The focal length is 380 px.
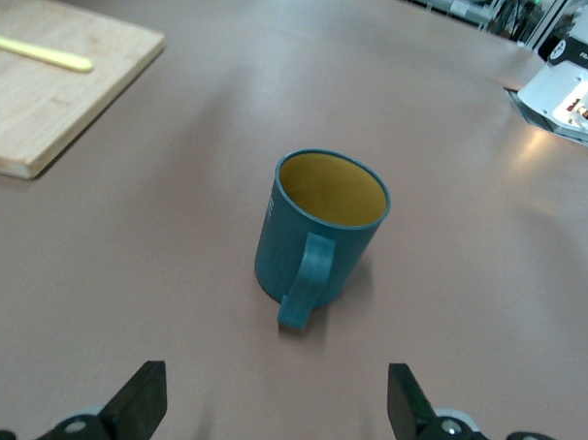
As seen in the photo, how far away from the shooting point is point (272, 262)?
0.264 m

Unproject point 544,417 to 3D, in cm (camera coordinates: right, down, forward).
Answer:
(18.4, 14.4, 26.5)

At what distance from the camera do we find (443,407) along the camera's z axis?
252mm

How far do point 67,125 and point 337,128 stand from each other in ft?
1.034

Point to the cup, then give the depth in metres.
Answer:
[320,235], 0.224 metres

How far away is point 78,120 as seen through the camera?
0.357 metres

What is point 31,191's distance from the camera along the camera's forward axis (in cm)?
30.2

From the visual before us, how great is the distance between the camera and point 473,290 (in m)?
0.345

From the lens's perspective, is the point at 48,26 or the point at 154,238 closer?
the point at 154,238

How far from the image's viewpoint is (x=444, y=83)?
77.3 centimetres

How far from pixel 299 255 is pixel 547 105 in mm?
743

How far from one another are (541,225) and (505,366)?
0.249 metres

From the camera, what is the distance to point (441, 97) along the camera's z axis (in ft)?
2.325

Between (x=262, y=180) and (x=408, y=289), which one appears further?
(x=262, y=180)

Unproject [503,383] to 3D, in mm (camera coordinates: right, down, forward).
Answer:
(160, 125, 279)

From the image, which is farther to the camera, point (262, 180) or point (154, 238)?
point (262, 180)

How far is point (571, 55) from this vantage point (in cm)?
69.9

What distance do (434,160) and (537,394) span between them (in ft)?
1.051
